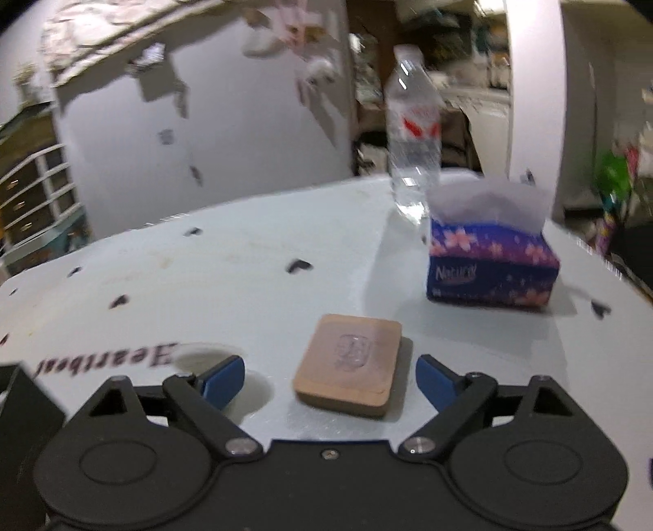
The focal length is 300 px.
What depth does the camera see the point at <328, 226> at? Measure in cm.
39 centimetres.
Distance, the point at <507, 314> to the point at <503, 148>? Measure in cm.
I get 177 centimetres.
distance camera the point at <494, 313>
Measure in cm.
The depth is 23 centimetres.
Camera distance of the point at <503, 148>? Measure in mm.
Depth: 1500 millimetres.
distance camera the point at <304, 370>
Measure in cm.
About 19 centimetres from the camera.
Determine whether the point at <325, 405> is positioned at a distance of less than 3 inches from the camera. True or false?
false
